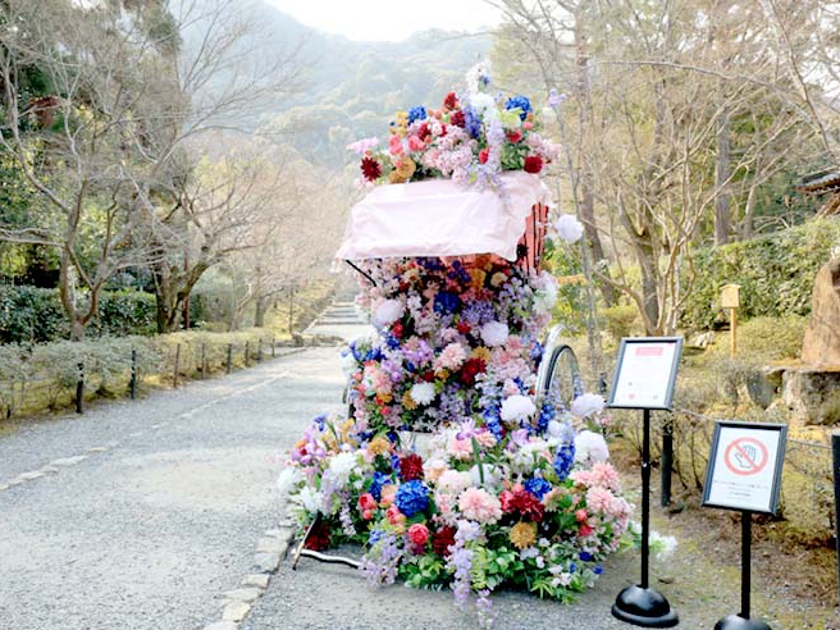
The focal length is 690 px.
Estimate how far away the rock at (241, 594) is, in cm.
337.5
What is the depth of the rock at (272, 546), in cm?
409.8
